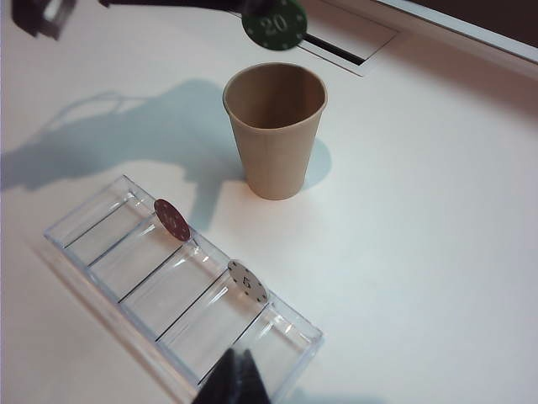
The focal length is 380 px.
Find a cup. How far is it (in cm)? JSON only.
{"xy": [276, 134], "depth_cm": 25.8}
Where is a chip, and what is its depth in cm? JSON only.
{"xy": [275, 22], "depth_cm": 22.1}
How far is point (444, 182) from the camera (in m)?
0.345
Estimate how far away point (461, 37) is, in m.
0.476
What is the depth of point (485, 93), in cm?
41.4
